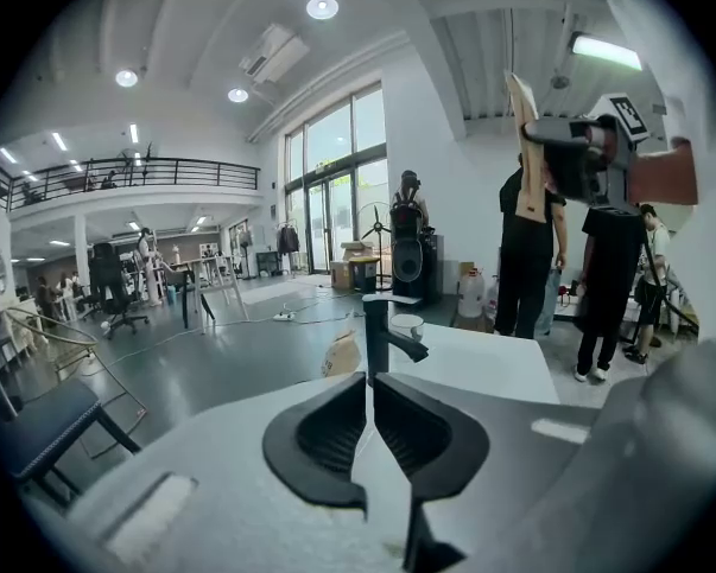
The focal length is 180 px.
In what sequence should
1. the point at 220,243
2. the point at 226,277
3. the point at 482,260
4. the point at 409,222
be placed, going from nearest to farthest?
the point at 409,222 < the point at 482,260 < the point at 226,277 < the point at 220,243

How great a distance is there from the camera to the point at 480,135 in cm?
181.8

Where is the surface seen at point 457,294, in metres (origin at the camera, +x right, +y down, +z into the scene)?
(1.497, 0.126, 2.469)

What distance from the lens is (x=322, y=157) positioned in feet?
12.684

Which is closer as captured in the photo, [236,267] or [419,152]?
[419,152]

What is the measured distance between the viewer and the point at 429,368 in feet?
1.195

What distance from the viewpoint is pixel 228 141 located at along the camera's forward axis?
13.026ft

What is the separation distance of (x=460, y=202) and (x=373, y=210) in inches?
64.08

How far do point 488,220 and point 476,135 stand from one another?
1.313 meters

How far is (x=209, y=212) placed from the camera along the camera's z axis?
509.2cm

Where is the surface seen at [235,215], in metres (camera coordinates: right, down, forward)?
(-4.937, -2.856, 6.183)

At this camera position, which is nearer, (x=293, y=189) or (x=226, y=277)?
(x=293, y=189)

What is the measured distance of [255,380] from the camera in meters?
0.932

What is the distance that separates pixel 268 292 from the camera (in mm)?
3145

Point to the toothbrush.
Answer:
[524,107]

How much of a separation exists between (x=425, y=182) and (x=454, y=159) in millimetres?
565

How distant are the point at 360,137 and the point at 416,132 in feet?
4.601

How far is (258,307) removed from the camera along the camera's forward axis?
2.279 m
